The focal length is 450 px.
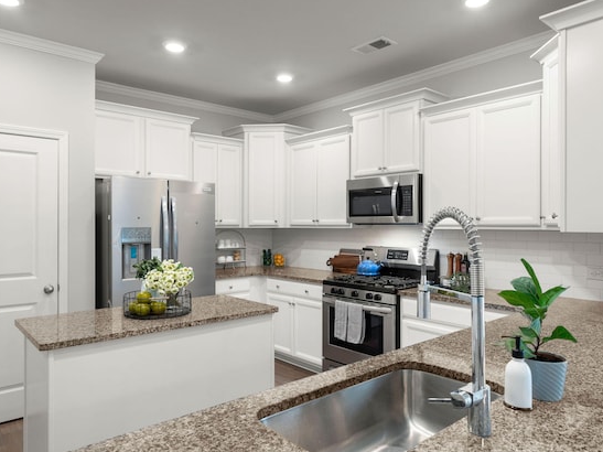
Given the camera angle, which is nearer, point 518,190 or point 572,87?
point 572,87

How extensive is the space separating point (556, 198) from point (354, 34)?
5.88 ft

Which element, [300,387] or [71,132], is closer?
[300,387]

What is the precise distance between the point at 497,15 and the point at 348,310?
7.88ft

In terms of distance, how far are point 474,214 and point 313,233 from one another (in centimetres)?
214

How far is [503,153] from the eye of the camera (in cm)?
315

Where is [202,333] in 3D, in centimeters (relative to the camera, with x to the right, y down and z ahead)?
(-51, 55, 228)

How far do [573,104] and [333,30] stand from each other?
1658mm

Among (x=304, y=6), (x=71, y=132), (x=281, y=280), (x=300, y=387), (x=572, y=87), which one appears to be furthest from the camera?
(x=281, y=280)

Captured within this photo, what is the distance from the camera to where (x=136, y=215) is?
3583mm

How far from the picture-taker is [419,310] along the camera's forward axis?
131 centimetres

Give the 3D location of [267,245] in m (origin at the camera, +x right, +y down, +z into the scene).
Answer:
(-0.43, 0.24, 5.55)

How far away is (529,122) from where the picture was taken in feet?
9.87

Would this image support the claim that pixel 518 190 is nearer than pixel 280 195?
Yes

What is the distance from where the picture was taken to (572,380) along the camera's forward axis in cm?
135

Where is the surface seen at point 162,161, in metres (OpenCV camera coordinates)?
(-1.33, -0.62, 4.28)

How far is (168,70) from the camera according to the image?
13.1 feet

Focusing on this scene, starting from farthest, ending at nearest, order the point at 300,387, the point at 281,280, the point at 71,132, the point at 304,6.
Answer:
the point at 281,280 > the point at 71,132 > the point at 304,6 > the point at 300,387

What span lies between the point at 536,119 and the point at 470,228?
2.40 m

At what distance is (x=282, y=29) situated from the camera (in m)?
3.19

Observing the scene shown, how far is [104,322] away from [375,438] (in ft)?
4.73

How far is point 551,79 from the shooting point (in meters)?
2.80

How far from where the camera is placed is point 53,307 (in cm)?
339
